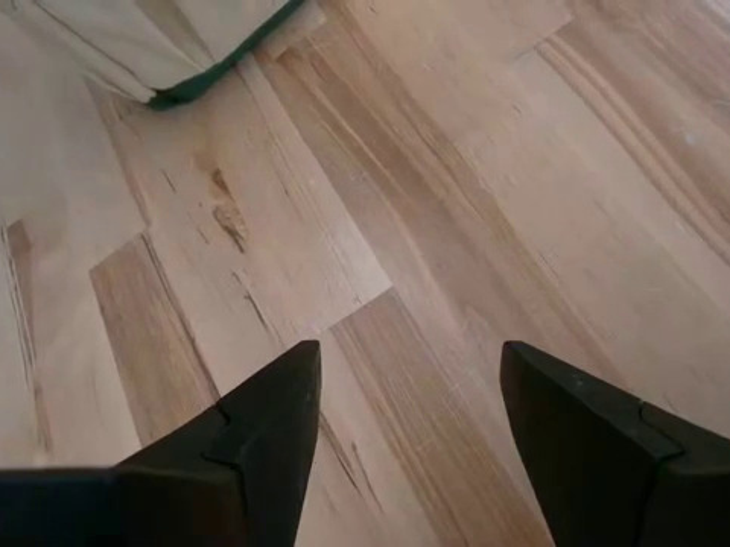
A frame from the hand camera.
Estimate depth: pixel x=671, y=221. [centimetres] 17.3 centimetres.
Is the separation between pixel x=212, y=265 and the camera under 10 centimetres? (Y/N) N.
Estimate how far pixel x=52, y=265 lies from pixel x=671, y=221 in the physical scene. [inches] 11.7 inches.
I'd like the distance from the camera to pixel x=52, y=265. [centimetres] 27.0 centimetres.
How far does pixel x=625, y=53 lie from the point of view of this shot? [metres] 0.197 metres.
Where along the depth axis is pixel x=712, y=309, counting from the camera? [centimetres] 16.1 centimetres.
